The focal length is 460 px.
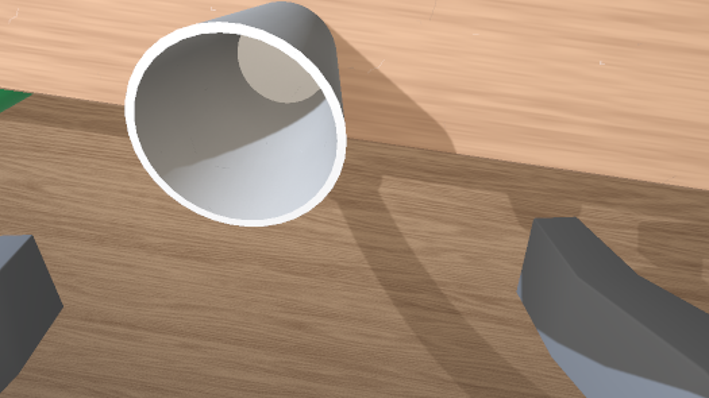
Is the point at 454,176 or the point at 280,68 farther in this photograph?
the point at 454,176

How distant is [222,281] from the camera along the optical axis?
1.477 metres

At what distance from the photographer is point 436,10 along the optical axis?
0.679 feet

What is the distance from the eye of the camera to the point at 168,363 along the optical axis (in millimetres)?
1746

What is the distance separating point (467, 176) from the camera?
120.5cm

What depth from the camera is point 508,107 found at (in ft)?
0.759

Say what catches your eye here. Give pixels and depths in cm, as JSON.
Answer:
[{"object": "cup", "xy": [242, 115], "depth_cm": 21.1}]

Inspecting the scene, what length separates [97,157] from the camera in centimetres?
123.5

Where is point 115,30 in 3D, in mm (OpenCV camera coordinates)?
(-119, -84, 219)

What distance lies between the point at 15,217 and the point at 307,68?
1634 millimetres

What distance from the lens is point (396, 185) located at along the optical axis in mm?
1233

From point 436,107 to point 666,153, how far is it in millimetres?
119

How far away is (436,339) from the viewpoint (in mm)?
1565

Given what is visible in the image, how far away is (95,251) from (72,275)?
0.167 metres

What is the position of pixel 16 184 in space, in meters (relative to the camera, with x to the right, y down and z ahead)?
(-1.007, -0.044, 1.304)

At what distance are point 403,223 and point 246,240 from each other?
0.474m

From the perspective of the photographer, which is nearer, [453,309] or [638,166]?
[638,166]

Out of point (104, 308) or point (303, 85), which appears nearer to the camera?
point (303, 85)
